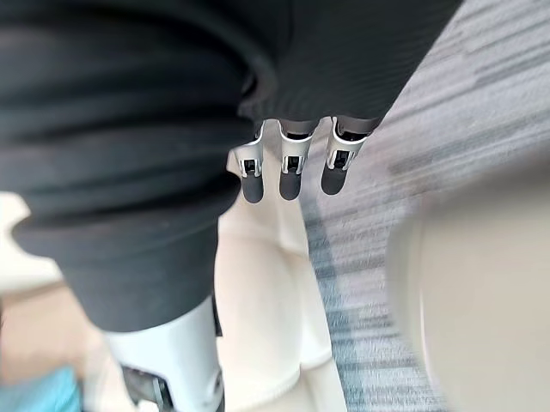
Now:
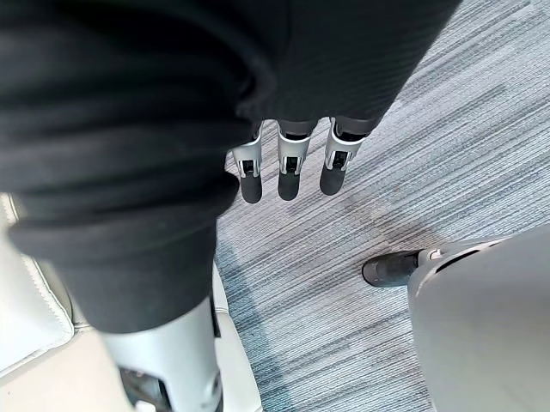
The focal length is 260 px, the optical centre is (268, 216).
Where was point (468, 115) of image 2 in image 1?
out of view
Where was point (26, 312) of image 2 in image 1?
hidden
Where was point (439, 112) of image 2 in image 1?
out of view
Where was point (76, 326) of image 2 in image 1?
hidden
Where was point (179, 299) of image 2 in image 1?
on the gripper
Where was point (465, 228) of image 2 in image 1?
out of view
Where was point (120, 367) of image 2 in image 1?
on the gripper
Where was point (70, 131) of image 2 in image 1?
on the gripper
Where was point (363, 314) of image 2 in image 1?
hidden
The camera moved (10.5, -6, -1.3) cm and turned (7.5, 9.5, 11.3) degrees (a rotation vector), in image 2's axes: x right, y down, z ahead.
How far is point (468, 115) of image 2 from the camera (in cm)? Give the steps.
In image 1: out of view, so can't triangulate
Depth by eye ≈ 52.2 cm
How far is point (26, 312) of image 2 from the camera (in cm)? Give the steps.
In image 1: hidden, so can't triangulate
Depth by eye ≈ 26.0 cm
